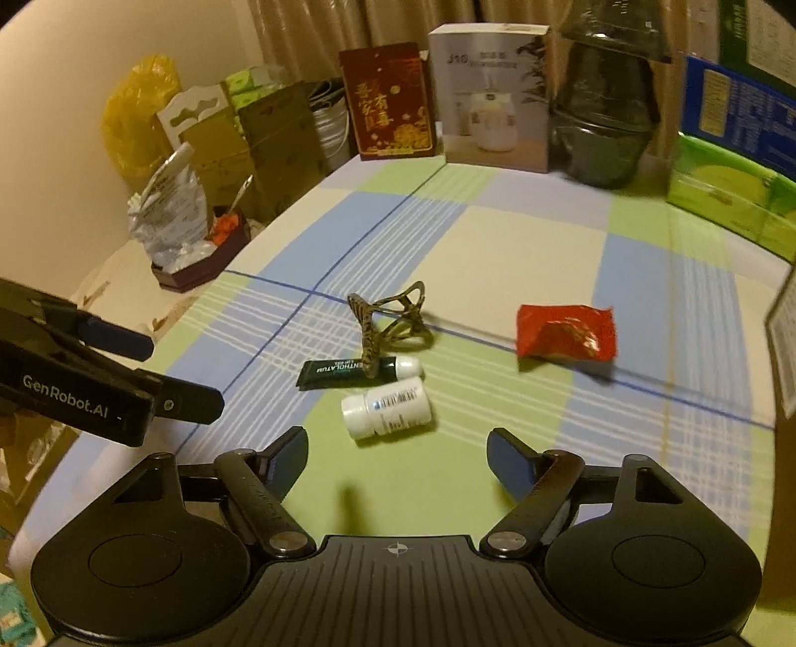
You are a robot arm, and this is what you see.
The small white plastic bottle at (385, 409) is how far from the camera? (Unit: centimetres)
In camera coordinates, the small white plastic bottle at (385, 409) has a depth of 19.8 cm.
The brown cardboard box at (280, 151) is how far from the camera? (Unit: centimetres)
In camera coordinates, the brown cardboard box at (280, 151) has a depth of 100.9 cm.
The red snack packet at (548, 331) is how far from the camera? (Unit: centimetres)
In camera coordinates, the red snack packet at (548, 331) has a depth of 21.5 cm.
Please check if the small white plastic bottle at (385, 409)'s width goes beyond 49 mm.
no
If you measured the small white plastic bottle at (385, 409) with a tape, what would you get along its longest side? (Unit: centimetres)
Taking its longest dimension, the small white plastic bottle at (385, 409) measures about 4.7 cm.
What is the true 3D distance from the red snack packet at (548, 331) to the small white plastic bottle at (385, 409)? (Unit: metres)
The direct distance between the red snack packet at (548, 331) and the small white plastic bottle at (385, 409) works out to 0.109 m.
